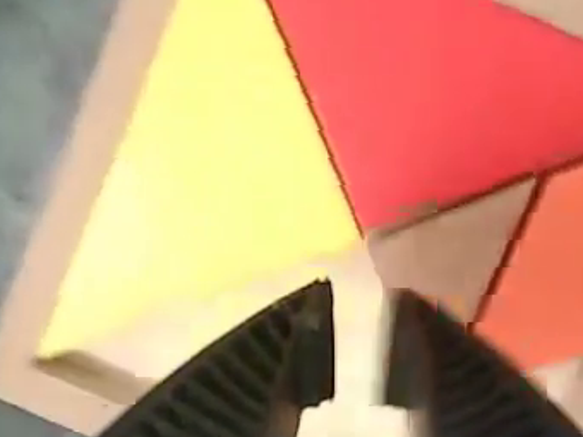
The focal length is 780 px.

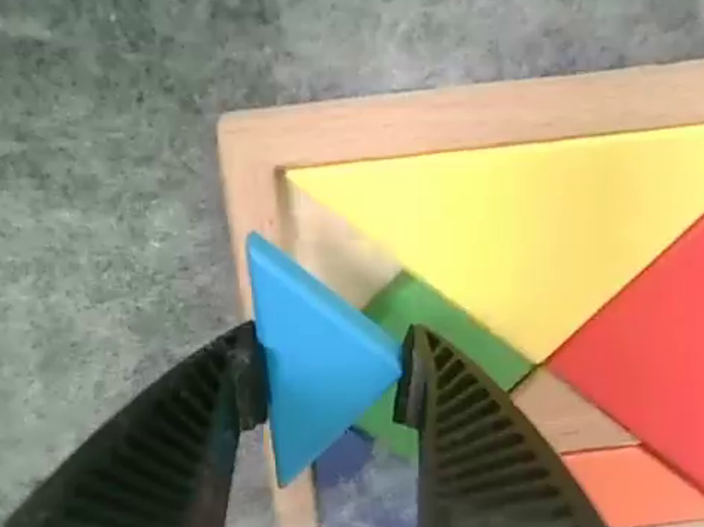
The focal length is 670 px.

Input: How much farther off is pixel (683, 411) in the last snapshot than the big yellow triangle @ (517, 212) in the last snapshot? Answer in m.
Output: Just about 0.029 m.
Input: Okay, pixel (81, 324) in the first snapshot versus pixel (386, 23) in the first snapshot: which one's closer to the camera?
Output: That's pixel (386, 23) in the first snapshot.
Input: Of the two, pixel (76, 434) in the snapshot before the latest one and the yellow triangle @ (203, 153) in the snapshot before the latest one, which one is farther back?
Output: I'd go with pixel (76, 434) in the snapshot before the latest one.
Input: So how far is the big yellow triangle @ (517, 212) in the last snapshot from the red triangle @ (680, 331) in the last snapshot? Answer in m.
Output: approx 0.051 m
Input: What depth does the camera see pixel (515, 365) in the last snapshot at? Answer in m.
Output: Depth: 0.153 m.
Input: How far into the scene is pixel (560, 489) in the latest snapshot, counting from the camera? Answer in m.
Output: 0.089 m or so.
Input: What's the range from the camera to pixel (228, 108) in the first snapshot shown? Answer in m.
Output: That's 0.151 m.
